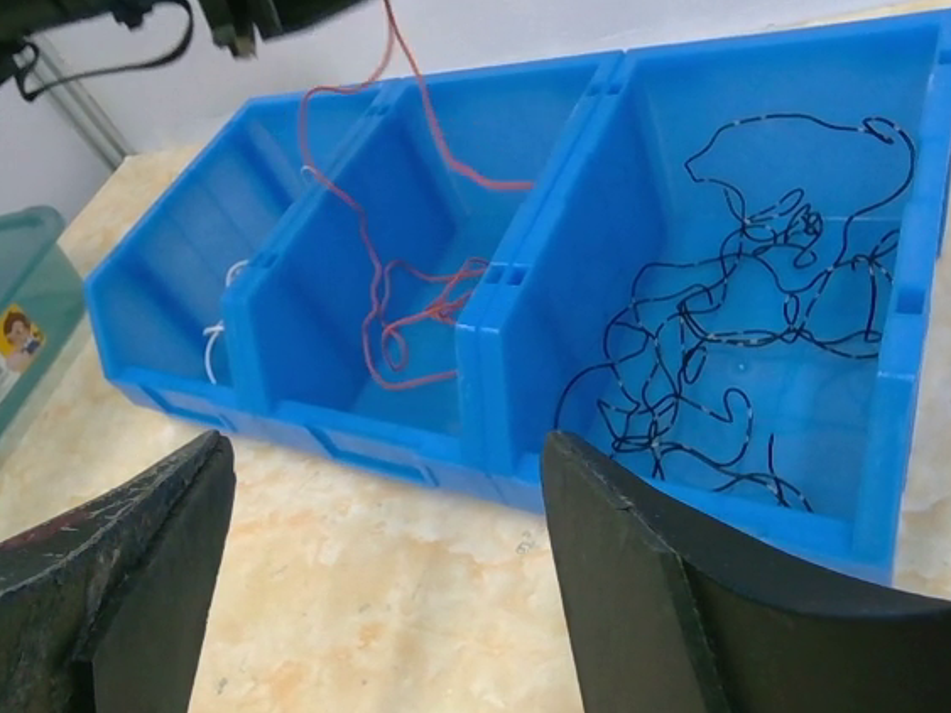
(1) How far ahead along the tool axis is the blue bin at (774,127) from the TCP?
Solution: 24cm
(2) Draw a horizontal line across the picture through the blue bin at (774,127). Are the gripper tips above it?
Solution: no
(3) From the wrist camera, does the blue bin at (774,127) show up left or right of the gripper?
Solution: right
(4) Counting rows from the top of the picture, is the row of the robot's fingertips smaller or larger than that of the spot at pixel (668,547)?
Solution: smaller
